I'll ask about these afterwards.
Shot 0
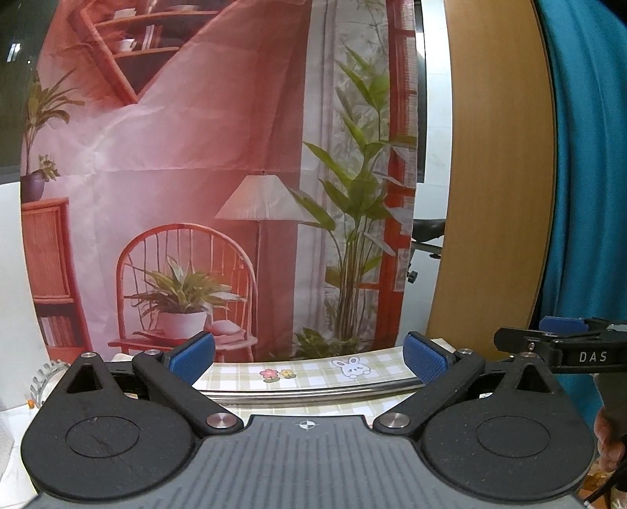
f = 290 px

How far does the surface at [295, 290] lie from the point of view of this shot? 86.9 cm
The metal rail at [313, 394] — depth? 54.7 cm
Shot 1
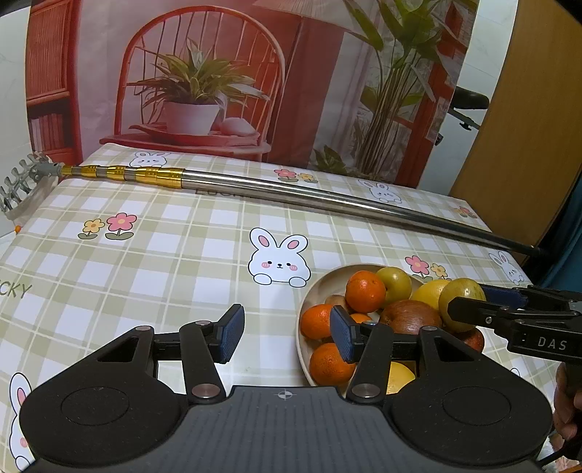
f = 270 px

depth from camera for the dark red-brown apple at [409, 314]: 21.1 cm
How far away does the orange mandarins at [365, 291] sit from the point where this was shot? 23.0 cm
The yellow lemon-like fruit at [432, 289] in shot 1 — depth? 24.6 cm
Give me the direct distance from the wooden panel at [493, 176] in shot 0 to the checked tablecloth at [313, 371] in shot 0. 70.2 cm
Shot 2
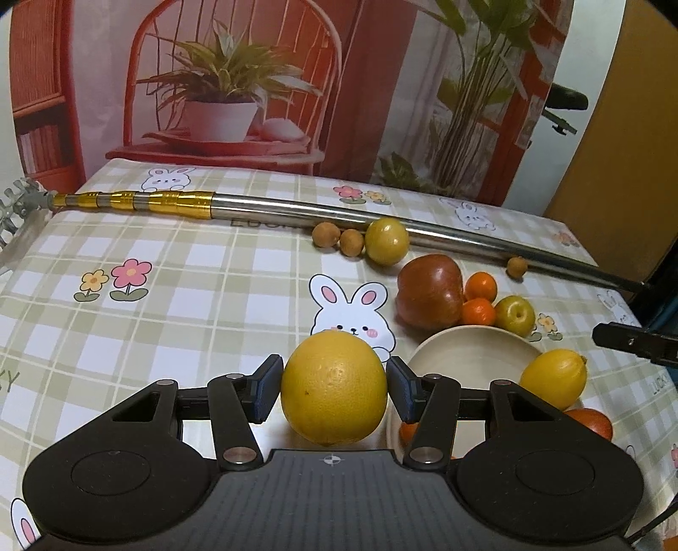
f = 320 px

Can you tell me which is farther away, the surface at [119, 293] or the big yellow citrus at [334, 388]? the surface at [119, 293]
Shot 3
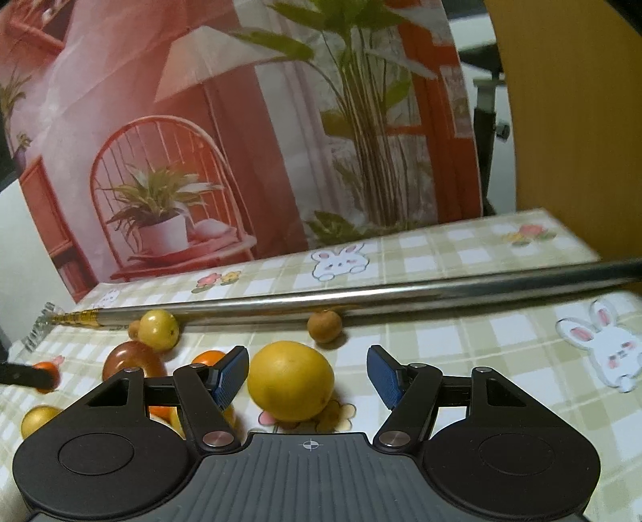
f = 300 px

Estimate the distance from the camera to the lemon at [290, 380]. 17.9 cm
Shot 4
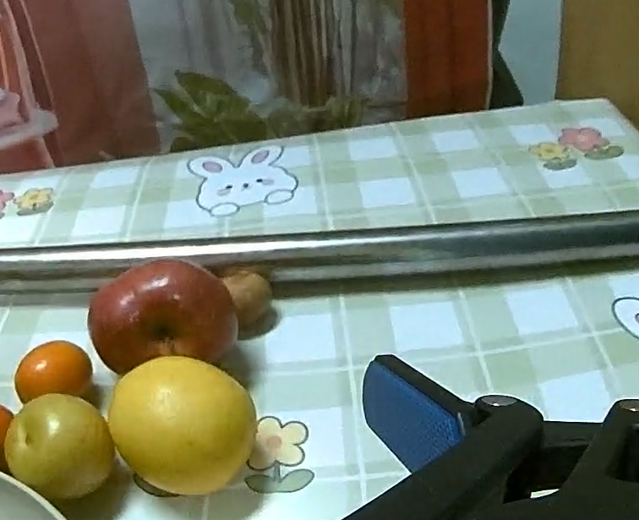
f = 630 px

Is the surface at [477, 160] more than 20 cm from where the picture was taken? yes
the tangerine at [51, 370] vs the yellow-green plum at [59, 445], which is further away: the tangerine
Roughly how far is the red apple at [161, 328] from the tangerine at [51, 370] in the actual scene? 5.9 cm
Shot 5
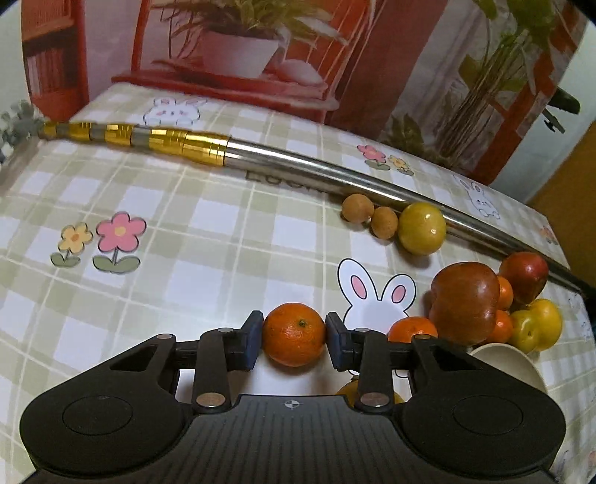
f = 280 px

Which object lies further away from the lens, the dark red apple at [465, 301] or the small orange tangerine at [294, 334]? the dark red apple
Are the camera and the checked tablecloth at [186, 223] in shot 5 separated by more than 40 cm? no
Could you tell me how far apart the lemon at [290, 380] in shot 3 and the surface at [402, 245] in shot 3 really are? 26.6 cm
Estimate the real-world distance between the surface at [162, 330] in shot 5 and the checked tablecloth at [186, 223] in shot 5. 8.6 cm
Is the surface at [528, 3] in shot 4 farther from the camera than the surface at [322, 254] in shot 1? yes
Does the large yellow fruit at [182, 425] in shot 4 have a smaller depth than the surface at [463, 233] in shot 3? yes
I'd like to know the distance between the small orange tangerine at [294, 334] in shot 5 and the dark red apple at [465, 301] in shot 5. 12.7 cm
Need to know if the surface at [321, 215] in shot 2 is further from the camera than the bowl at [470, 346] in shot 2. yes
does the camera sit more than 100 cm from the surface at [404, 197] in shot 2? no
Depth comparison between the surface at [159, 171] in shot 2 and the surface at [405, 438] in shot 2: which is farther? the surface at [159, 171] in shot 2
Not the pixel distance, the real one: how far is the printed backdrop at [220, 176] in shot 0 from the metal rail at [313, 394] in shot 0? 57.3 cm
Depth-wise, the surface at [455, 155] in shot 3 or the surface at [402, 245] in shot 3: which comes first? the surface at [402, 245] in shot 3
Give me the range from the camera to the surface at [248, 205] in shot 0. 76.2 cm
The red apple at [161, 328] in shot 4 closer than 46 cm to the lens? yes
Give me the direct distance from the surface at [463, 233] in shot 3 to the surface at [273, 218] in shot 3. 40.2 cm
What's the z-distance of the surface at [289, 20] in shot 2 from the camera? 40.7 cm
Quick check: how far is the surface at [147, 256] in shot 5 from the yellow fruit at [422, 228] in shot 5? 22.0 cm
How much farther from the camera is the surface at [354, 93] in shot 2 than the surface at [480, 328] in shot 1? 24.7 cm
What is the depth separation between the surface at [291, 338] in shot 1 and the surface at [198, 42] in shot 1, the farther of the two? 23.0 cm
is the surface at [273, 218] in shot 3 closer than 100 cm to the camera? yes
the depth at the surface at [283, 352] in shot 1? 22.9 cm
